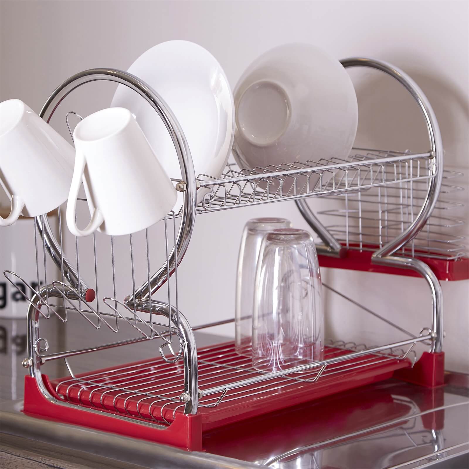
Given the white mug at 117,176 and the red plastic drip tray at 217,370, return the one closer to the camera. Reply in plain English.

In the comparison between the white mug at 117,176 and the red plastic drip tray at 217,370, the closer to the camera is the white mug.

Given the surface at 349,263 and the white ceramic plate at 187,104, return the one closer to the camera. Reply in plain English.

In the comparison between the surface at 349,263 and the white ceramic plate at 187,104, the closer to the camera is the white ceramic plate at 187,104.

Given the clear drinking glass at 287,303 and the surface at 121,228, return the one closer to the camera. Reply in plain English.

In the comparison between the clear drinking glass at 287,303 and the surface at 121,228, the closer to the camera is the surface at 121,228.

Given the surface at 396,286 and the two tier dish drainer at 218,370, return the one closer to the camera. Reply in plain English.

In the comparison between the surface at 396,286 and the two tier dish drainer at 218,370, the closer to the camera is the two tier dish drainer at 218,370.

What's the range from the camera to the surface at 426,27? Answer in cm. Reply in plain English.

In camera coordinates, the surface at 426,27 has a depth of 113.9 cm.

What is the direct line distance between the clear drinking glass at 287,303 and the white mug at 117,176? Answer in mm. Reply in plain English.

The real-world distance between the clear drinking glass at 287,303 and the white mug at 117,176 is approximately 292 mm.

